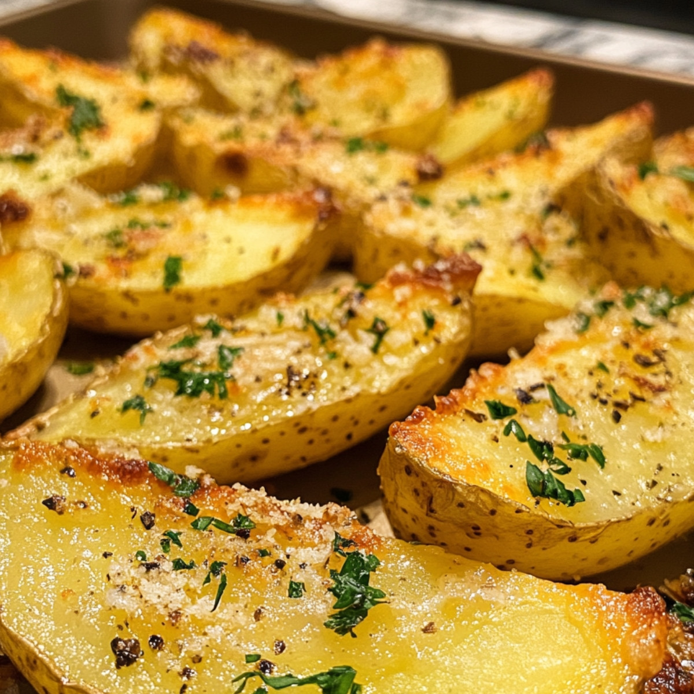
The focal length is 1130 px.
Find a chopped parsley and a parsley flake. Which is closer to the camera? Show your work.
Chopped parsley: at (353, 589), depth ~ 15.9 cm
Parsley flake: at (80, 111), depth ~ 25.6 cm
Depths: 15.9 < 25.6
Answer: chopped parsley
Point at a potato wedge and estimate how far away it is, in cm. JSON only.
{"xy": [279, 377], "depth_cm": 19.1}
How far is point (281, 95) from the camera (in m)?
0.286
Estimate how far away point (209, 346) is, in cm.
19.6
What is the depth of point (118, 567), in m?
0.161
